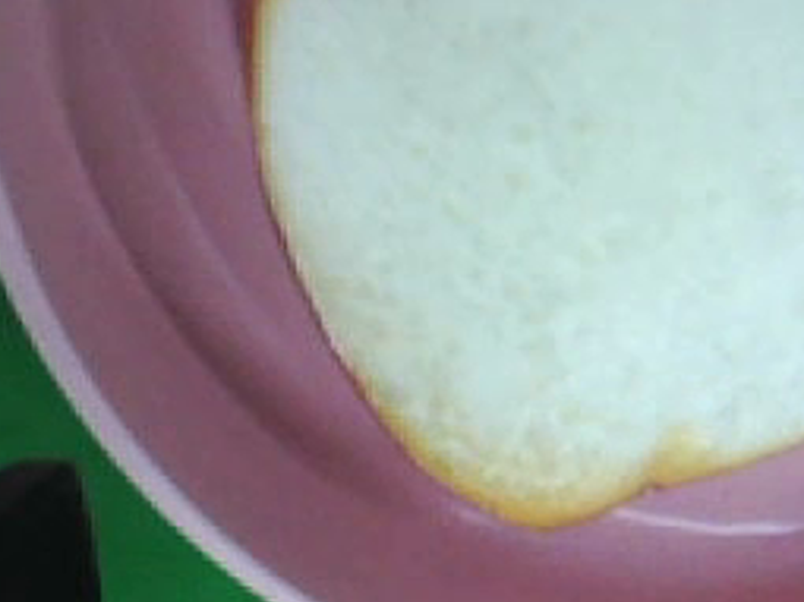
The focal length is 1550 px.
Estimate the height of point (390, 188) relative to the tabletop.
roughly 2.5 cm
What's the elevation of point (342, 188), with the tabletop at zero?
roughly 2.5 cm
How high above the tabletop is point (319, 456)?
roughly 1.7 cm
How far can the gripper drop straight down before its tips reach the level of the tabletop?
roughly 9.2 cm
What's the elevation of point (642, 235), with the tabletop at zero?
roughly 2.5 cm
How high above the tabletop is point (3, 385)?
roughly 0.0 cm
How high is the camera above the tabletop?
roughly 18.7 cm
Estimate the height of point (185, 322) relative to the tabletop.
roughly 1.6 cm
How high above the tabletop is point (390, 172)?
roughly 2.5 cm
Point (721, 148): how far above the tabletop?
roughly 2.6 cm
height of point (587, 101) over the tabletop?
roughly 2.6 cm
